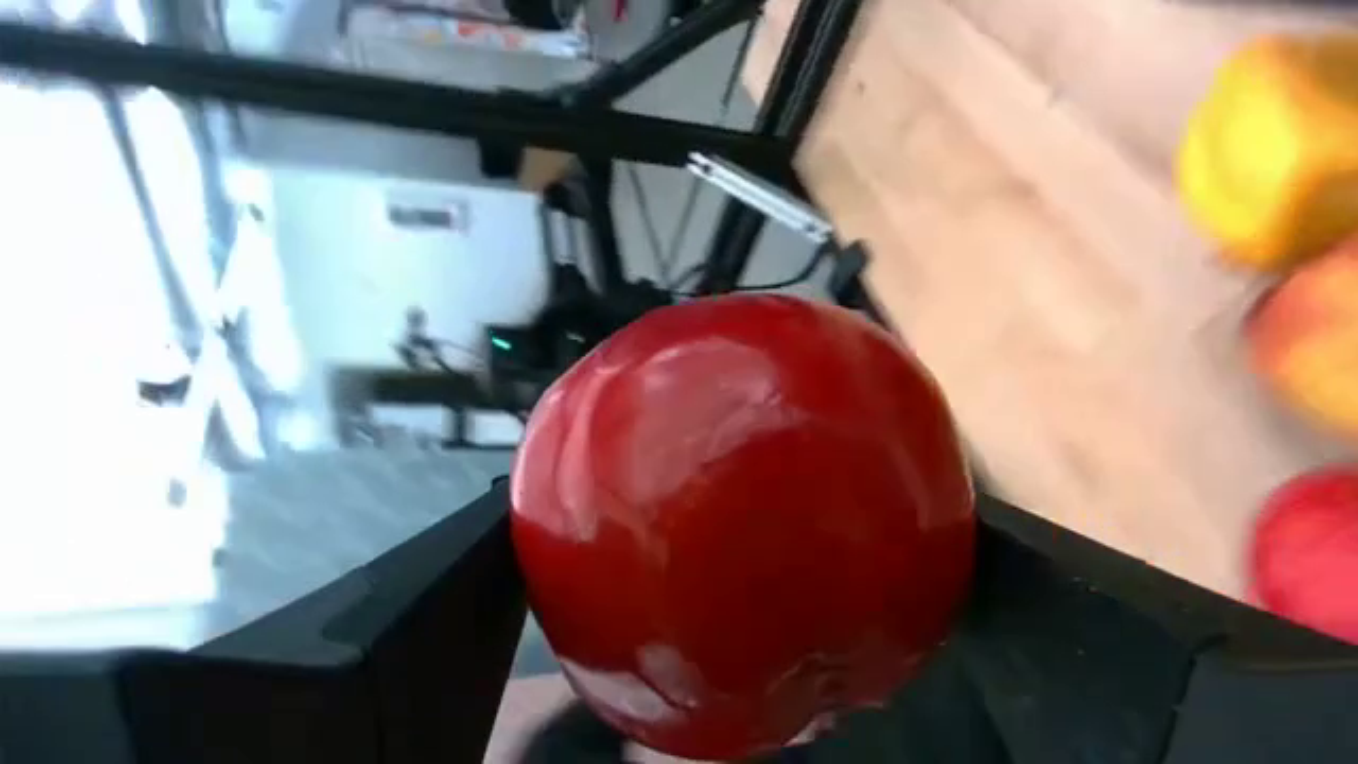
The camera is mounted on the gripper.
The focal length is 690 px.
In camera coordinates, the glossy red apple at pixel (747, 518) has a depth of 2.9 in.
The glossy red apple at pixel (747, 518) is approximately 2.2 in in width.
